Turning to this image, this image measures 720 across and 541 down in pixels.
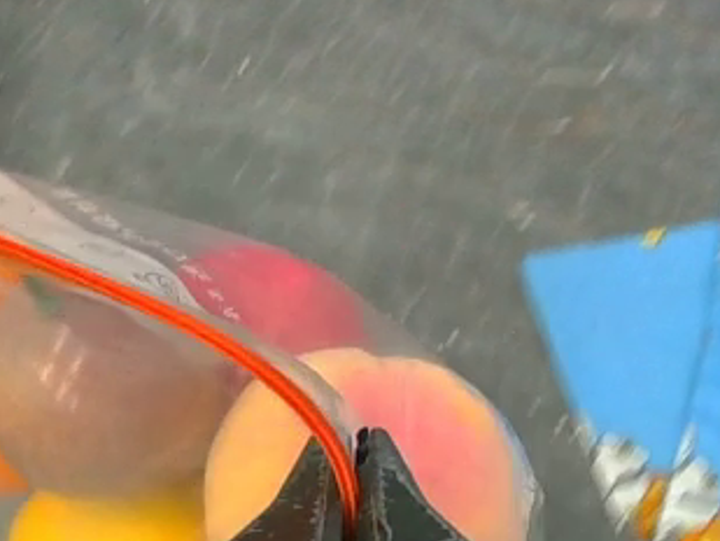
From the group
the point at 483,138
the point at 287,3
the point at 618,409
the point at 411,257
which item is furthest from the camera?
the point at 287,3

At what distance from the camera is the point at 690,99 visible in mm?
489

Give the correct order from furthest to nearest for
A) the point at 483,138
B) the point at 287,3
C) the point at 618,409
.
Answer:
1. the point at 287,3
2. the point at 483,138
3. the point at 618,409

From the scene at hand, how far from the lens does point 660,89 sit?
1.611 ft

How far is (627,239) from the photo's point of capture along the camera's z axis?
1.450ft

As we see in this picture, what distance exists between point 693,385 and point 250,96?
0.258 metres

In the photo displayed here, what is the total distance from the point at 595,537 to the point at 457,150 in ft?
0.660

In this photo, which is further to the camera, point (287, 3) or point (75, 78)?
point (287, 3)

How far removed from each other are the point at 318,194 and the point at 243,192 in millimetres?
36

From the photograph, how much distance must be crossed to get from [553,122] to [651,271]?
97mm

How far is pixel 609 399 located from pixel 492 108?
167 millimetres

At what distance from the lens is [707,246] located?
0.439 metres

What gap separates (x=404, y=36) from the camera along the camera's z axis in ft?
1.642

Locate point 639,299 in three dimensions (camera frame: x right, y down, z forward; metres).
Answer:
(0.130, 0.014, 0.423)

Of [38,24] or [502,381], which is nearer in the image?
[502,381]

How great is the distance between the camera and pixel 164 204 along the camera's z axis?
43.9cm

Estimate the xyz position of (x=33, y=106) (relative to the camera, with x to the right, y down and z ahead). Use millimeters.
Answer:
(-164, -82, 463)

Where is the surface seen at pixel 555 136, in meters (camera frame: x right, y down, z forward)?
(0.100, -0.068, 0.472)

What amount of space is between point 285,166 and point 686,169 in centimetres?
20.3

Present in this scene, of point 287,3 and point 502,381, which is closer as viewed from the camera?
point 502,381

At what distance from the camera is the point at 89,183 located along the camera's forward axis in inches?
17.41

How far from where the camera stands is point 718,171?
46.6 centimetres

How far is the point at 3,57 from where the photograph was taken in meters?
0.479
